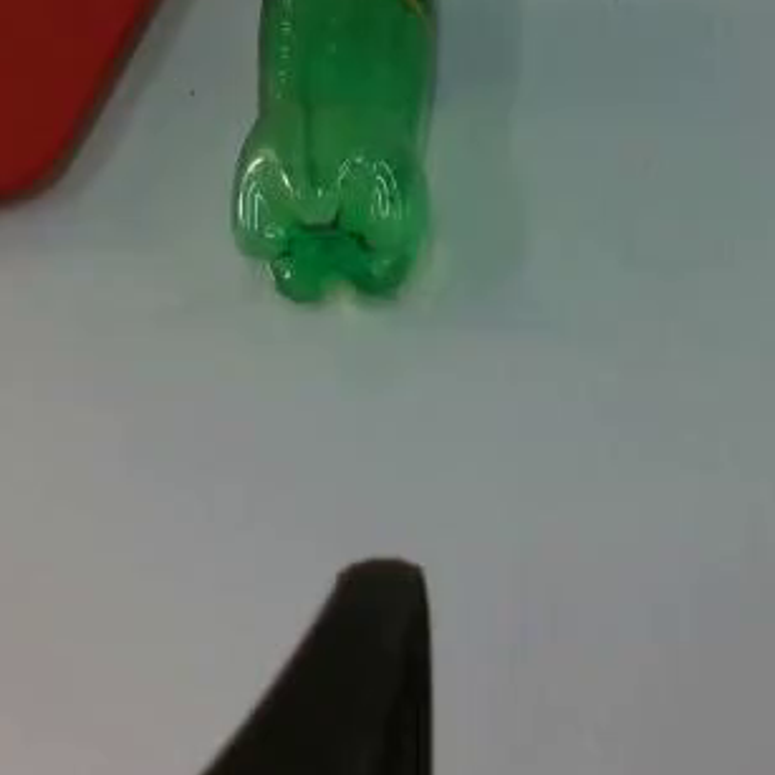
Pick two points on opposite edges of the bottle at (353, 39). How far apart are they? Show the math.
Physical span ≈ 5.7 cm
Opposite edges: (260, 36), (431, 42)
Span in the image = √((431 − 260)² + (42 − 36)²) = 171 px
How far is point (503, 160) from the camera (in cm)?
53.4
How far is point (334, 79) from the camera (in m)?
0.49
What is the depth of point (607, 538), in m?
0.43
